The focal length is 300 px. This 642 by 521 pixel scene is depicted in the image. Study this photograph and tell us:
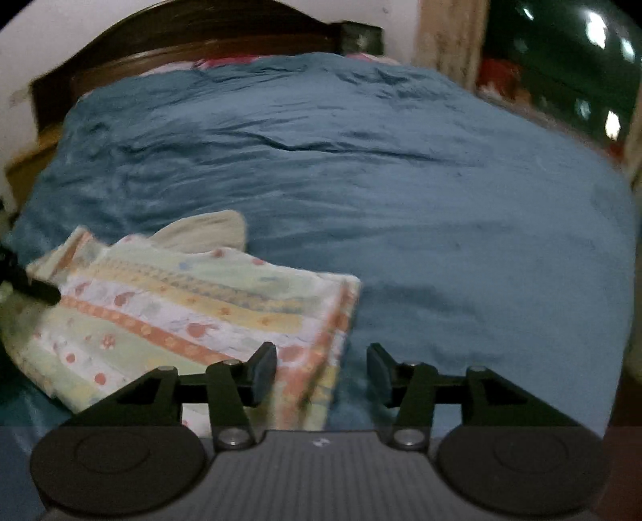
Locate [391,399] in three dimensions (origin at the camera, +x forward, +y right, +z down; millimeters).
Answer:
(92, 24, 41)

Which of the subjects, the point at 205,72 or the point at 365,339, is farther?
the point at 205,72

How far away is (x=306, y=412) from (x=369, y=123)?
62.7cm

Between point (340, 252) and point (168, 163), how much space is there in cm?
39.6

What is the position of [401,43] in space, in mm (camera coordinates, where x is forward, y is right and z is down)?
(1856, 675, -1968)

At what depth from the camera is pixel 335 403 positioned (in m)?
0.16

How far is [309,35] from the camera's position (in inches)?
63.95

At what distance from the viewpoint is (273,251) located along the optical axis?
0.25 metres

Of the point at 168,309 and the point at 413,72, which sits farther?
the point at 413,72

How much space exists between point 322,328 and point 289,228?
130mm

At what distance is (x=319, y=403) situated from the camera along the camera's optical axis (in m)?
0.15

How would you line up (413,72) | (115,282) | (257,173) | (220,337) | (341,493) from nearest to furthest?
(341,493)
(220,337)
(115,282)
(257,173)
(413,72)

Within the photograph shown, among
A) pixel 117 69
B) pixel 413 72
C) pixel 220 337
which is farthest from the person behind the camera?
pixel 117 69

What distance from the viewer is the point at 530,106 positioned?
1.66 metres

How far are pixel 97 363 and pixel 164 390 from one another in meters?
0.13

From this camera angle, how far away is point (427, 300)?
0.700 feet

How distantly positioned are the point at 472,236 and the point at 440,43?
7.166 ft

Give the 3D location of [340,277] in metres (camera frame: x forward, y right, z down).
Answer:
(0.198, 0.013, 0.000)

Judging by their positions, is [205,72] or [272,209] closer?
[272,209]

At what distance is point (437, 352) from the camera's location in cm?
18.4

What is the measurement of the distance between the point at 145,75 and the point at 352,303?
1.78 m

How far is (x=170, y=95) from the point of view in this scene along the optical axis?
1.02 m

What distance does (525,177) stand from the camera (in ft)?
1.41
